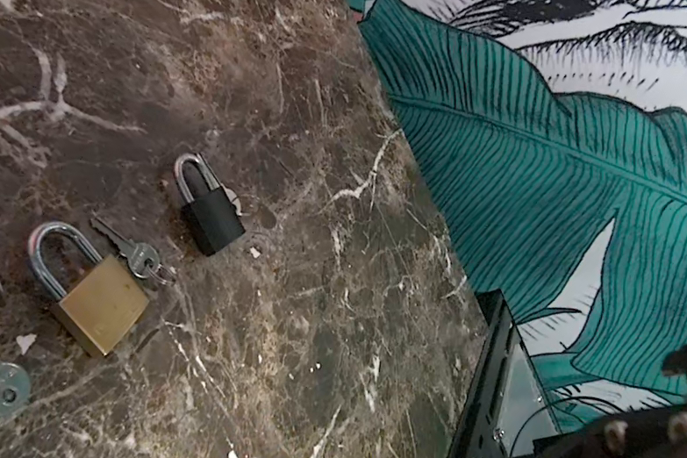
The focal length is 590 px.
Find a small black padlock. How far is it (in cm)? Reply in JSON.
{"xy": [209, 209], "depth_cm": 31.7}
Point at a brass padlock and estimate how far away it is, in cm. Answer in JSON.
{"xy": [95, 296], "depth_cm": 24.4}
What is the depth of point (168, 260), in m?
0.297
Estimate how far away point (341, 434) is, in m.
0.381
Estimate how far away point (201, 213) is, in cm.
31.1
